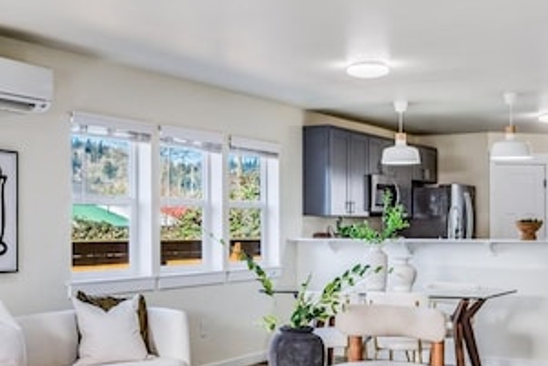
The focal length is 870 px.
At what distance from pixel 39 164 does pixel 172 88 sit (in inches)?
59.5

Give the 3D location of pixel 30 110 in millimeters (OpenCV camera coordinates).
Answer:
(-1481, -440, 5285)

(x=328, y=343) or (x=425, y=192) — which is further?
(x=425, y=192)

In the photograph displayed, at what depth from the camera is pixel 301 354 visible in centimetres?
389

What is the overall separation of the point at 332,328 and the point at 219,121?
76.9 inches

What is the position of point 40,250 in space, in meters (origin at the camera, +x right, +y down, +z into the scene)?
(-1.49, 0.43, 5.53)

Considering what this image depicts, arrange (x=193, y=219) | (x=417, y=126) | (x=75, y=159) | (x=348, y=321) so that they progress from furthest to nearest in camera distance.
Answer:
(x=417, y=126) > (x=193, y=219) > (x=75, y=159) > (x=348, y=321)

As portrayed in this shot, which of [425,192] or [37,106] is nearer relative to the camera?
[37,106]

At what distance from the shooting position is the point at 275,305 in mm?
8135

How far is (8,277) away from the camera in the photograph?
5.28 meters

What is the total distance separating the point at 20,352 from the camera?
14.7ft

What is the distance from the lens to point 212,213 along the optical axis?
23.9 ft

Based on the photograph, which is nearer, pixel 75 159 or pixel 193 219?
pixel 75 159

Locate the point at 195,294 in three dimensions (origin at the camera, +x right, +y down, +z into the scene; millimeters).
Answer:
(-625, 889, 6882)

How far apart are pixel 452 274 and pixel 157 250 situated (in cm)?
286

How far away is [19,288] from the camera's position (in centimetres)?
536

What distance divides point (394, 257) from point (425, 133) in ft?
9.98

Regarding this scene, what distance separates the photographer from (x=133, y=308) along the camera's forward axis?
5.25 meters

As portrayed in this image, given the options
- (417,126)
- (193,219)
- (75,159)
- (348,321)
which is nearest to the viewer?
(348,321)

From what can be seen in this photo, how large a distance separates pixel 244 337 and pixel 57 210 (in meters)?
2.45

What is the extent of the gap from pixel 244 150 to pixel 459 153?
13.5 feet

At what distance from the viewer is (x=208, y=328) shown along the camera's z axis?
7.02 meters

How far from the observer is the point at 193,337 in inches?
270
